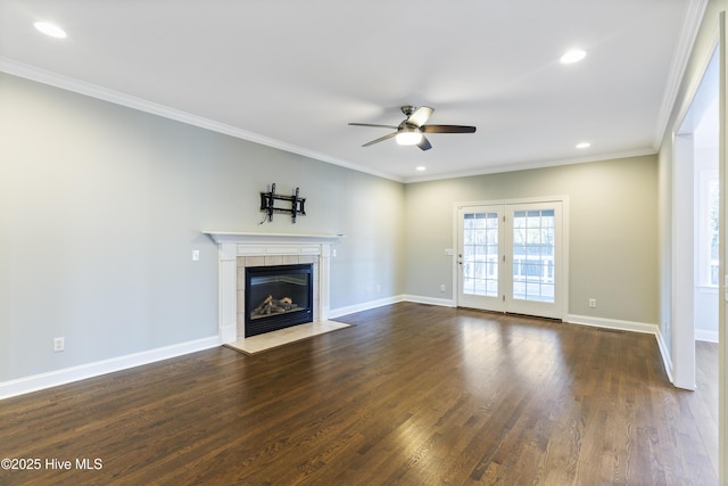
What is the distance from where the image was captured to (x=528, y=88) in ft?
10.3

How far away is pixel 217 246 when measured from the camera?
425cm

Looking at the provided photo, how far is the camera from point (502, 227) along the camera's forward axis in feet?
20.6

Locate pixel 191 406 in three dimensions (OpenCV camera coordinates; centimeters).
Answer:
(-138, 131, 272)

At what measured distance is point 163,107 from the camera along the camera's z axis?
12.0 feet

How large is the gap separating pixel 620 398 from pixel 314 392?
261 centimetres

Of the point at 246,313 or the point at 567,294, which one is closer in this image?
the point at 246,313

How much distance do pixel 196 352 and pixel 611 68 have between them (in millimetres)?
4965

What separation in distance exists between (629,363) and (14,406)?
5752 millimetres

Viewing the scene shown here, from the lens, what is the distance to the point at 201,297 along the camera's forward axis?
13.5ft

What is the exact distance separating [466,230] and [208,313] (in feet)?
15.8

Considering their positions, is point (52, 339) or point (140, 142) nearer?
point (52, 339)

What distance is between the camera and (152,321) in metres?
3.68

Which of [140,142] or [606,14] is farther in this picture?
[140,142]

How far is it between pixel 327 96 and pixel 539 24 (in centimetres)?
188

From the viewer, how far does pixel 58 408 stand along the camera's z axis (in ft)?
8.77

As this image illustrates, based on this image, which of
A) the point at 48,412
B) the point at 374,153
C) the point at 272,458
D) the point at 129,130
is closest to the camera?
the point at 272,458

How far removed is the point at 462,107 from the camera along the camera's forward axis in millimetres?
3580

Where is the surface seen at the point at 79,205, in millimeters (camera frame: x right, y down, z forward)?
(-2676, -352, 3193)

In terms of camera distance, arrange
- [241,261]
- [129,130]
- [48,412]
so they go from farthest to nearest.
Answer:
[241,261], [129,130], [48,412]

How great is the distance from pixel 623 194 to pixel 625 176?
0.86 ft

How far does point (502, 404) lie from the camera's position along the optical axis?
2785mm

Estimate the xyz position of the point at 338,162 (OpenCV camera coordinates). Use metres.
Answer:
(-0.44, -1.40, 5.89)
